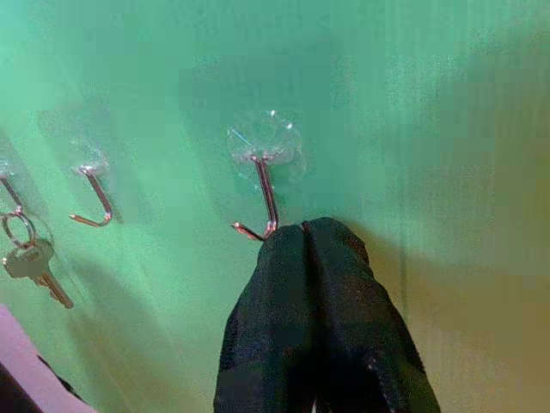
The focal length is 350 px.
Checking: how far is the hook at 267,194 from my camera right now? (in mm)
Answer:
108 mm
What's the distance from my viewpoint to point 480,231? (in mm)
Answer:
85 mm
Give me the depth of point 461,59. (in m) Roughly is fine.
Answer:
0.07 m
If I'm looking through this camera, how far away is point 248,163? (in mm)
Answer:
107 mm
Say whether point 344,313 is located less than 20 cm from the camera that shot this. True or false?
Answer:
True
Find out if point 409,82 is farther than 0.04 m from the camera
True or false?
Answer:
True
